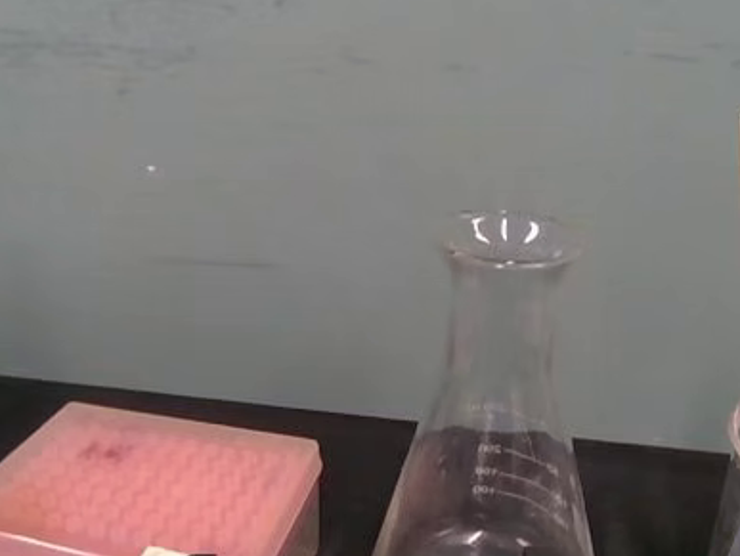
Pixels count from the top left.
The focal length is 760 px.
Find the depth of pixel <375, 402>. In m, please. 0.713 meters
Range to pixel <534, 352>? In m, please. 0.228 meters
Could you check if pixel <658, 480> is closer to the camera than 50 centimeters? Yes
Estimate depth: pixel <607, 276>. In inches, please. 24.4 inches
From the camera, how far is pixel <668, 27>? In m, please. 0.543 meters
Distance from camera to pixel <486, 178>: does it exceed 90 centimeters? No
